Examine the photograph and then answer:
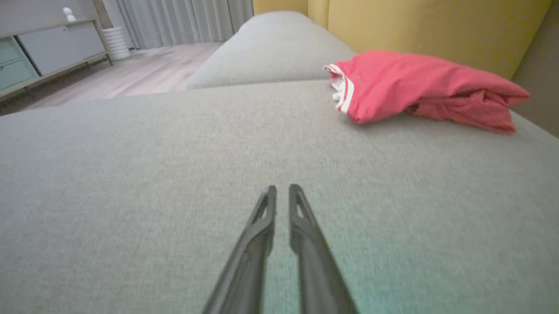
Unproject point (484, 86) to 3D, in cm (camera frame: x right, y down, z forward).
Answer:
(21.8, -9.4, 22.0)

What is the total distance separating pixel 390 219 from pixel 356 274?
52 millimetres

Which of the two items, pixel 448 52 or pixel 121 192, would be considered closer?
pixel 121 192

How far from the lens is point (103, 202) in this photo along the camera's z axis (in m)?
0.186

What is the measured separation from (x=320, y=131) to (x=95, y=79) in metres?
2.745

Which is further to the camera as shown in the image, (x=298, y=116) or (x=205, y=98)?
(x=205, y=98)

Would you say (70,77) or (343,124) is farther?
(70,77)

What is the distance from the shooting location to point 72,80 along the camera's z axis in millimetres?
2119

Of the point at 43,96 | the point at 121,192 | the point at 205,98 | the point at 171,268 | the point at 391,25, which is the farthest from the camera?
the point at 43,96

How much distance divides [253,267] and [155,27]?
419.2 centimetres

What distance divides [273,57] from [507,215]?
2.083 feet

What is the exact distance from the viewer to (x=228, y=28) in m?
3.135

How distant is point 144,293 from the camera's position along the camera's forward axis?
136 millimetres

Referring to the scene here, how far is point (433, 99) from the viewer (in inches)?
9.40

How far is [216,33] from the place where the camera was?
3.171m

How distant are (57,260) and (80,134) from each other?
202mm

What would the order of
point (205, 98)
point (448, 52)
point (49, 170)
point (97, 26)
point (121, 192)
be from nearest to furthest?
point (121, 192)
point (49, 170)
point (205, 98)
point (448, 52)
point (97, 26)

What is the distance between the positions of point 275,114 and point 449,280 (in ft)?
0.779

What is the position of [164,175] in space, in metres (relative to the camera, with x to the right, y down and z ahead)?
(-0.109, 0.001, 0.203)

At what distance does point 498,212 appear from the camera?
0.162 metres

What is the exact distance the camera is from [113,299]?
0.440 ft

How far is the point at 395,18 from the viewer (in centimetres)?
53.4

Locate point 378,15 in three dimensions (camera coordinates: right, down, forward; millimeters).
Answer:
(290, -468, 617)
